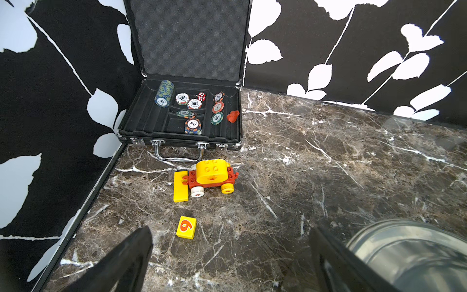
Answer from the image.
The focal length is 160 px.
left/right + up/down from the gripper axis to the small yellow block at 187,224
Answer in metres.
left: 0.075, down: 0.166
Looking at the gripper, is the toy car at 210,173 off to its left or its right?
left
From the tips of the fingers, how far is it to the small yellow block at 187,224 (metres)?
0.227
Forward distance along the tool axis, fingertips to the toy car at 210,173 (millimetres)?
188
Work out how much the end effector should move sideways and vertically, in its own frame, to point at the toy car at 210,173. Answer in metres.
left: 0.037, down: 0.102
